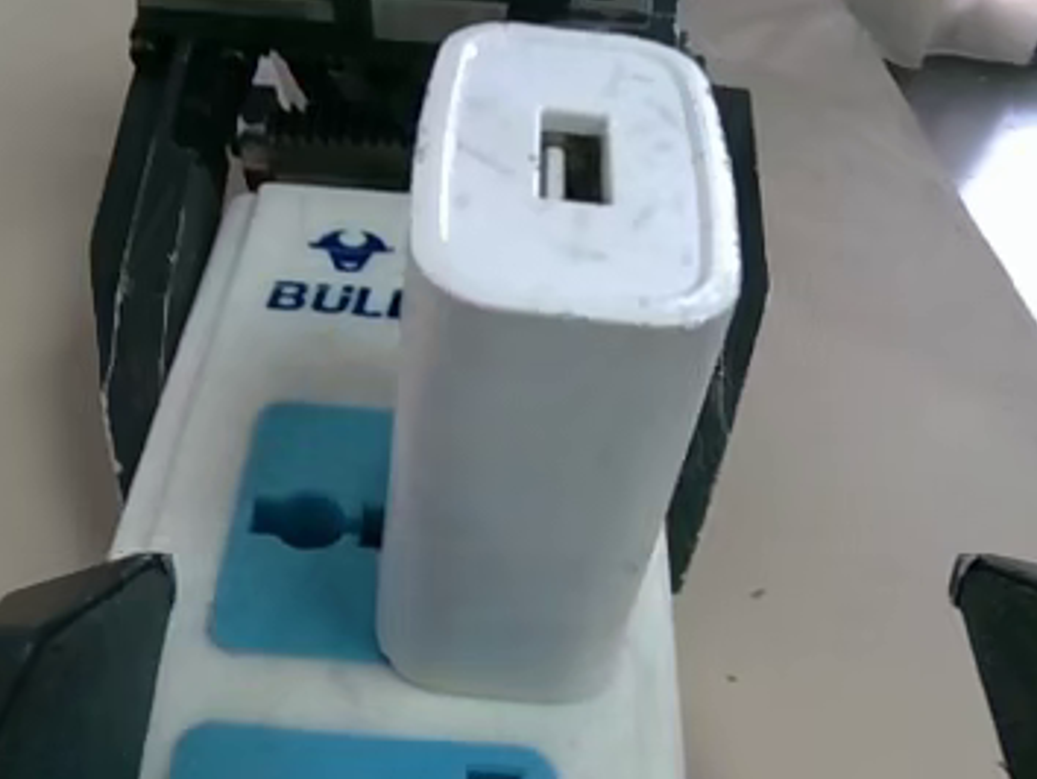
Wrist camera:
What depth does the camera see the charger located at (555, 364) at? A rough figure will do. Tell me briefly.

Close to 8 centimeters.

Looking at this picture, how long is the charger located at (555, 364)? A rough figure will do. Tell me briefly.

close to 6 centimeters

How far should the jaws open to grab the charger located at (555, 364)? A rough figure will do. Tell me briefly.

Close to 2 centimeters.

